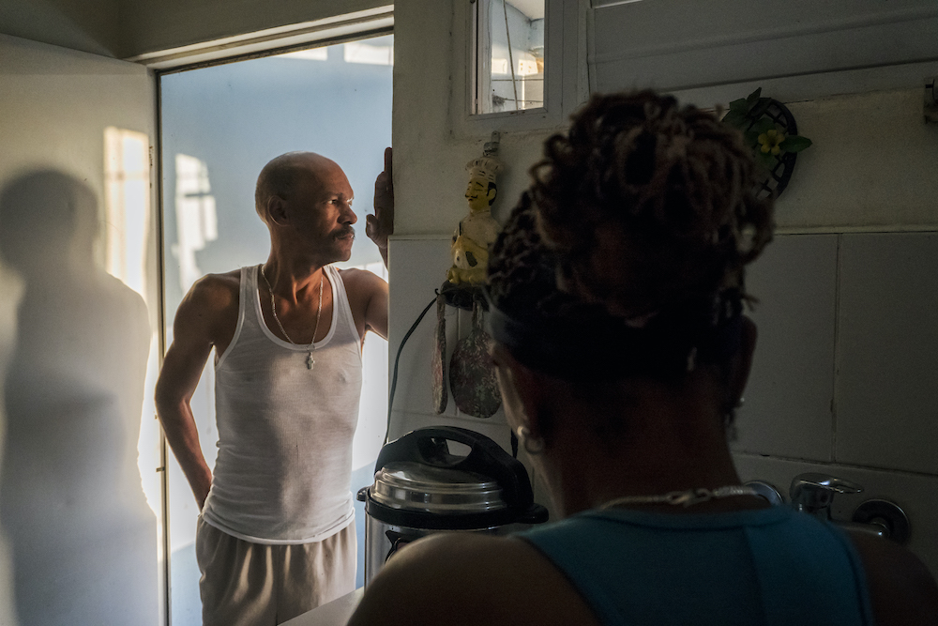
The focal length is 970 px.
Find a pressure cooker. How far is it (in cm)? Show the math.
Pixel: (442, 492)
Edges: (365, 509), (526, 473)
Span in pixels = √((526 − 365)² + (509 − 473)²) = 165 px
Actual span ≈ 28.1 cm
Distance from the camera = focal length × actual span / span in pixels = 970 × 28.1 / 165 = 165.2 cm
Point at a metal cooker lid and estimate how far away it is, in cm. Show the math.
Pixel: (435, 489)
Edges: (374, 482), (501, 496)
Span in pixels = √((501 − 374)² + (496 − 482)²) = 128 px
Actual span ≈ 21.3 cm
Distance from the camera = focal length × actual span / span in pixels = 970 × 21.3 / 128 = 161.4 cm
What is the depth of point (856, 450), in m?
1.678
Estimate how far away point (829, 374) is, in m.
1.700
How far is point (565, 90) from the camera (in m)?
2.010
